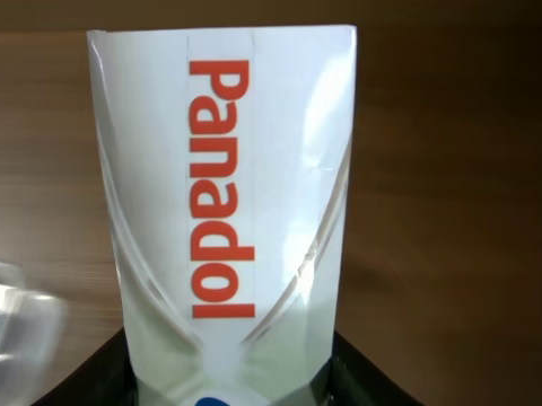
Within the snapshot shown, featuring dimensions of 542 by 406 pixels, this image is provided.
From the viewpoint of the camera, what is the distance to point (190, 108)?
6.6 cm

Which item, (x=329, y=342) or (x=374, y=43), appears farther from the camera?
(x=374, y=43)

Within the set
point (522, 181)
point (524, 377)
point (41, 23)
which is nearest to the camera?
point (524, 377)

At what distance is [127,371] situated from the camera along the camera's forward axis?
71 mm

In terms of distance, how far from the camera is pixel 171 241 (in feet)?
0.22

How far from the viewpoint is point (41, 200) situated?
379 millimetres

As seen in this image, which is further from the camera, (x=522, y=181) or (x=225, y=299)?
(x=522, y=181)

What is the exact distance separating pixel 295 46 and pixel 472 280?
1.215 feet

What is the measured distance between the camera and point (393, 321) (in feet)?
1.15

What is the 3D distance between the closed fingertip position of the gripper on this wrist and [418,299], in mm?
308

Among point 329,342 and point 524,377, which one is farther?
point 524,377

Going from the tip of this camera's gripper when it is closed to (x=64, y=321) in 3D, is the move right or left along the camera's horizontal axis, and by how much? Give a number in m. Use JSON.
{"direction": "left", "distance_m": 0.187}

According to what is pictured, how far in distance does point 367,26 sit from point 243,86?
0.50 m

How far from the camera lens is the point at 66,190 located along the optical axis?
38.6cm

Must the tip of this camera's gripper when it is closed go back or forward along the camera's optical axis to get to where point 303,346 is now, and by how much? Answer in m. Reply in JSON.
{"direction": "back", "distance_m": 0.021}

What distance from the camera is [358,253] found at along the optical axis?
374mm

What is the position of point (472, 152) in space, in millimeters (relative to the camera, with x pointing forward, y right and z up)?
(428, 223, 56)

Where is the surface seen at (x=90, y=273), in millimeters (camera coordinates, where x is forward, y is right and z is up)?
(350, -180, -71)

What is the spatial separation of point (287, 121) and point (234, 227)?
22mm

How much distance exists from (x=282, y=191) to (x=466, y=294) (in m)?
0.36

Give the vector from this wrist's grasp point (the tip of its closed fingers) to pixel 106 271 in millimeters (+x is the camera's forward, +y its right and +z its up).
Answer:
(258, -155, -34)

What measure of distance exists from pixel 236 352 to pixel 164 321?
0.01m

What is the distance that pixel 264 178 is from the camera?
2.75 inches

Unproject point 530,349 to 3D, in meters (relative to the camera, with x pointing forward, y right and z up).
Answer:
(0.347, 0.229, -0.130)

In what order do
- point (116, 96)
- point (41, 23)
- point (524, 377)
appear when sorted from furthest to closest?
1. point (41, 23)
2. point (524, 377)
3. point (116, 96)

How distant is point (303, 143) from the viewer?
0.07 metres

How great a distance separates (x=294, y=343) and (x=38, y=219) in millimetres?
390
